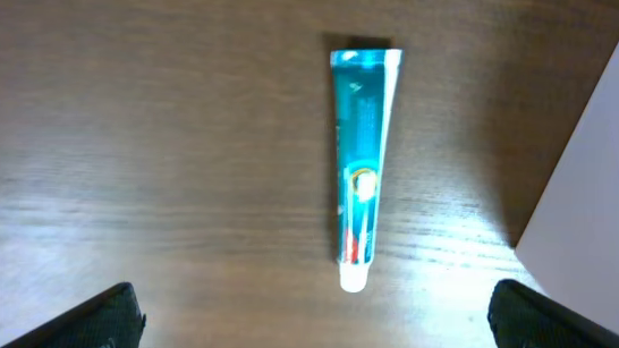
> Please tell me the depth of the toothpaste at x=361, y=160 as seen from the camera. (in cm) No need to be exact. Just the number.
20
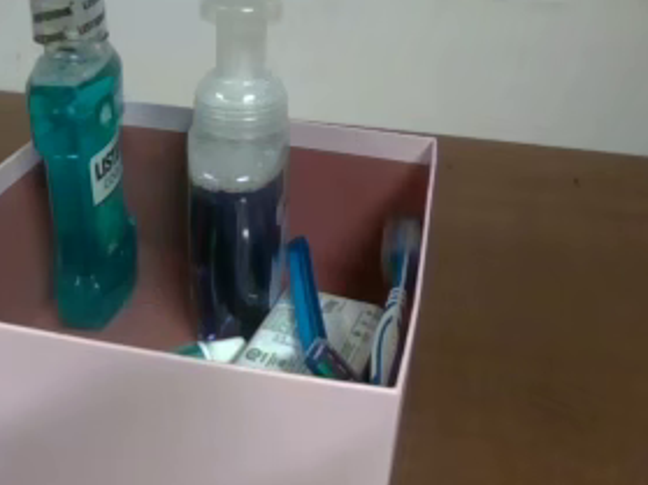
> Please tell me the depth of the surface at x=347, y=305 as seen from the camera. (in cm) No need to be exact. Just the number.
37
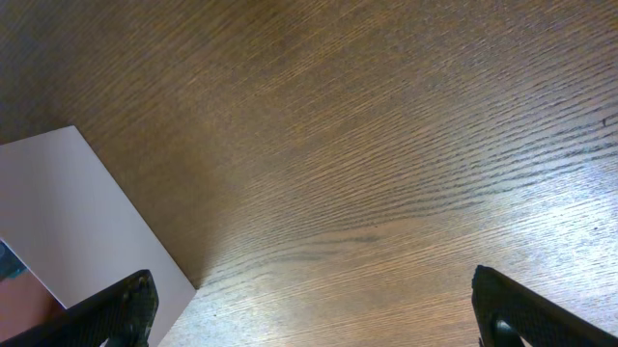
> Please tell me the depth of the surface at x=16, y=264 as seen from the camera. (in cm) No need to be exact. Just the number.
26
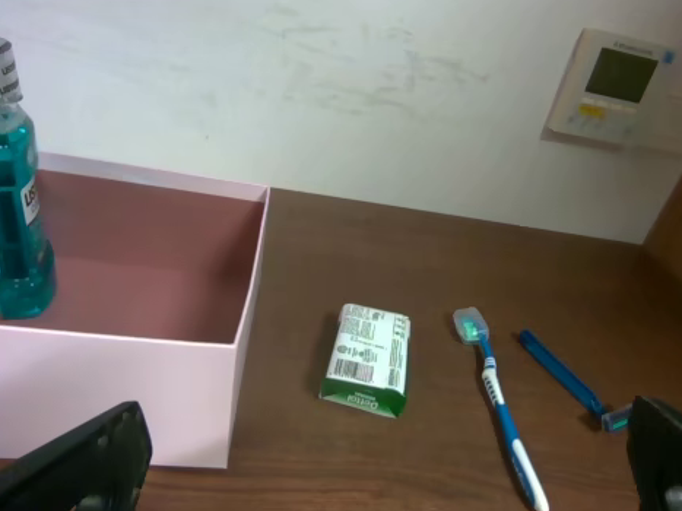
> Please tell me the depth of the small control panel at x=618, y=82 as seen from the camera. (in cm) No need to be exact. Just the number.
56
